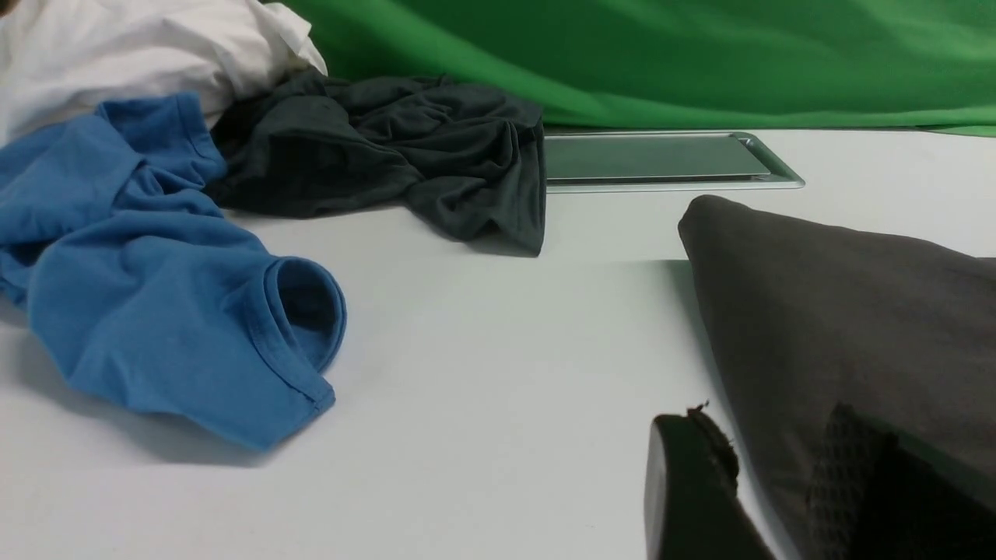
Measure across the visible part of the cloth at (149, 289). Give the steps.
True span ≈ 11.3 cm
Opposite edges: (54, 361), (235, 225)
Span in the image = √((235 − 54)² + (361 − 225)²) = 226 px
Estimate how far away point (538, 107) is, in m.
0.593
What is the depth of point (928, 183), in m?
0.577
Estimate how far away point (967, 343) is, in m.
0.347
